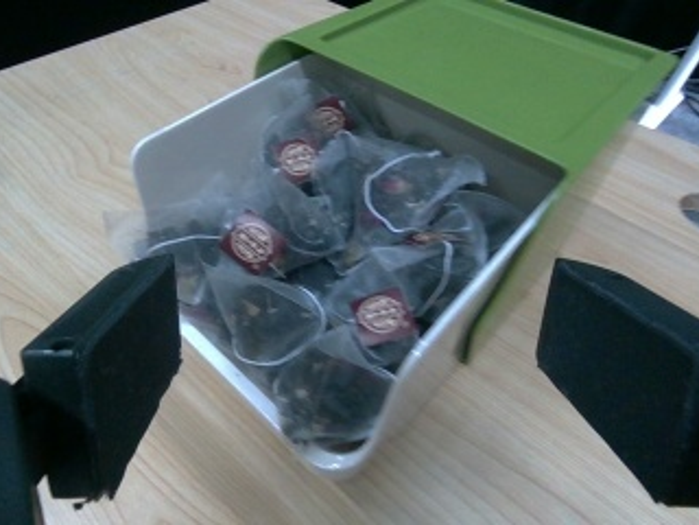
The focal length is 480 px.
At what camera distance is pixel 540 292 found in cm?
29.6

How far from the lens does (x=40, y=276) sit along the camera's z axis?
0.270 meters

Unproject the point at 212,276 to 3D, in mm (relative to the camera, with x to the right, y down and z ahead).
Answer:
(-53, 6, 181)

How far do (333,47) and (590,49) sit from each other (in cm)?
12.6

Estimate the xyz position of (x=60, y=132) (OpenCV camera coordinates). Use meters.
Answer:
(-0.234, -0.105, 0.365)

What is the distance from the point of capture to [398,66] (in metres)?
0.208

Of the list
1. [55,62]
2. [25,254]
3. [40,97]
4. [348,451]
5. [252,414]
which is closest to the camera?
[348,451]

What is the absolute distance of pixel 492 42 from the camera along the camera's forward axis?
23.5 cm

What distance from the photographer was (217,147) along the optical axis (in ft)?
0.690

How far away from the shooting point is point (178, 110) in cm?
39.8

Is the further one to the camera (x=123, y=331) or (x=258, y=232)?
(x=258, y=232)

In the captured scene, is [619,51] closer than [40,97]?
Yes

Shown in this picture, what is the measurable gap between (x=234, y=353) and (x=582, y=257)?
0.790 ft

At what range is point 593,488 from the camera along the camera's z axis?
0.222 m

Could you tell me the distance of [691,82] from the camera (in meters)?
1.742

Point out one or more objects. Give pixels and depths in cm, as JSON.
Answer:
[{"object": "green lid", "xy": [492, 75], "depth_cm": 21.0}, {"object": "box", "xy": [167, 154], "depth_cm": 19.1}]

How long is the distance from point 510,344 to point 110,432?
0.780 ft

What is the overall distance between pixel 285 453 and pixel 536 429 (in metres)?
0.122
